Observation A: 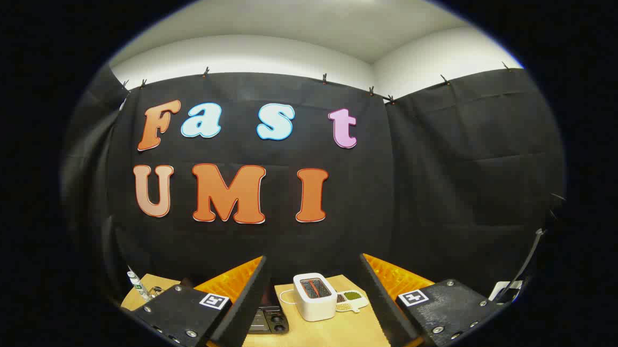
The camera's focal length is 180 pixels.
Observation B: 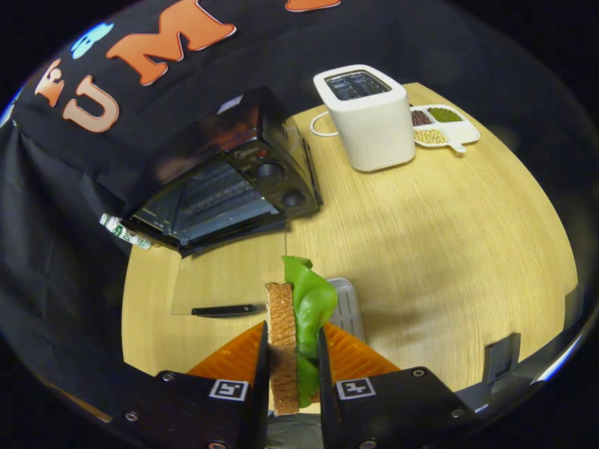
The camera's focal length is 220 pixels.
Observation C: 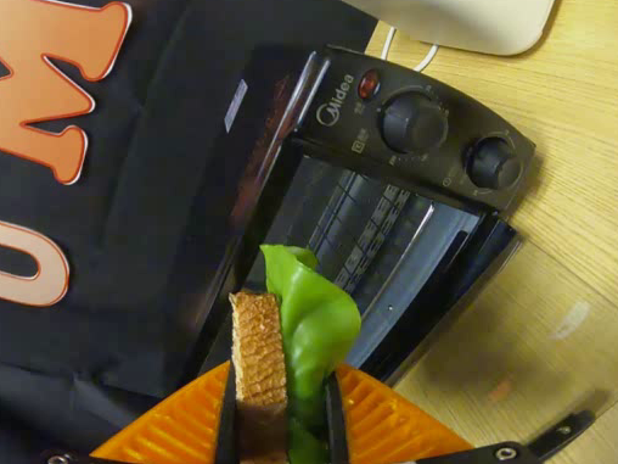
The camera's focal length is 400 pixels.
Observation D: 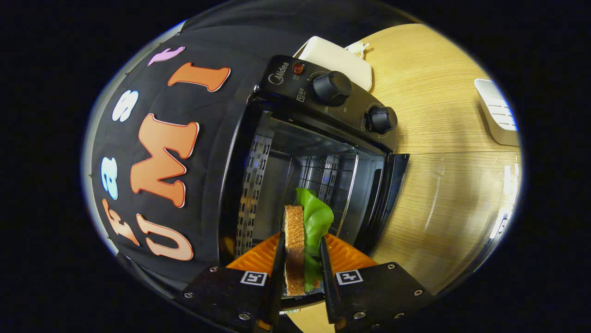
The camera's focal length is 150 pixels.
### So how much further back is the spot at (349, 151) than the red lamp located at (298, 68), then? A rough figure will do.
7 centimeters.

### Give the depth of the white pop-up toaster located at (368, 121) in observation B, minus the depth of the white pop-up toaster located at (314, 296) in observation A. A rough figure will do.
-15 centimeters.

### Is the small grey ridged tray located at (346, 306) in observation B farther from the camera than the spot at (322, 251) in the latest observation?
Yep.

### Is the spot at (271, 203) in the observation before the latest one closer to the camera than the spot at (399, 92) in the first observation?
Yep.

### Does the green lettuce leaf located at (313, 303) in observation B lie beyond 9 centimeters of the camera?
Yep.

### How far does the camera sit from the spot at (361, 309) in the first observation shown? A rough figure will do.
45 centimeters.

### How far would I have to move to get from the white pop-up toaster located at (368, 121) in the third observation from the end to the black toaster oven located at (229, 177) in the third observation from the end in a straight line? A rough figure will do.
32 centimeters.

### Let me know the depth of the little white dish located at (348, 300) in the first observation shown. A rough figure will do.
53 centimeters.

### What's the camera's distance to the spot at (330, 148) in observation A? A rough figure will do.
95 centimeters.

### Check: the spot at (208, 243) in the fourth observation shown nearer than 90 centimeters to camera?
Yep.

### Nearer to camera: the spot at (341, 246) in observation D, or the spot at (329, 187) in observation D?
The spot at (341, 246) in observation D.

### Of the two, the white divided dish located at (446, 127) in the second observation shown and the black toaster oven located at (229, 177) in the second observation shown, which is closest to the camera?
The white divided dish.

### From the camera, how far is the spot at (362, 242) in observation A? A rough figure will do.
92 centimeters.

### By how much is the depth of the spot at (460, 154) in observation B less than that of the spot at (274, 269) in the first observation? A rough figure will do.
43 centimeters.

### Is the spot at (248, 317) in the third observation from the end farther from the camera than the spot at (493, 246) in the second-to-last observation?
Yep.

